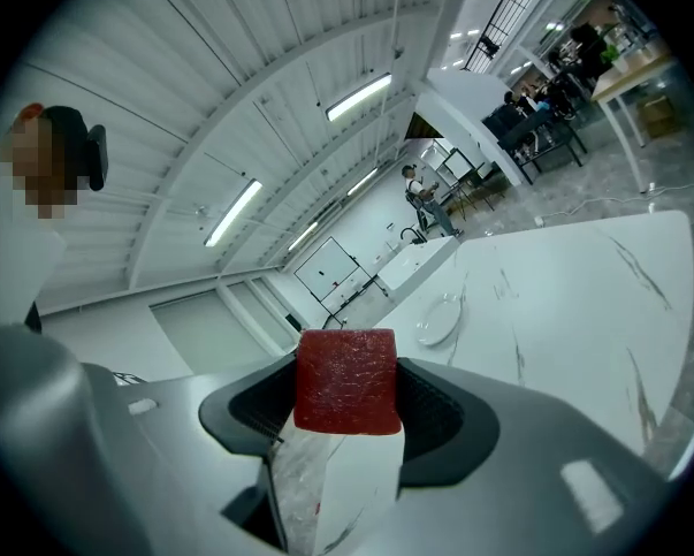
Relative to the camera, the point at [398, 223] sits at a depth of 4.72 meters.
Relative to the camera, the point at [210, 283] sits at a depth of 3.17 meters.
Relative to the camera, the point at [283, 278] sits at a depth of 4.86 meters.
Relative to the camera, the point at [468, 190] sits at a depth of 3.64 meters.
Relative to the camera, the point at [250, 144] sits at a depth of 1.74 meters.
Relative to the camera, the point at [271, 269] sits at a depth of 4.90 meters.
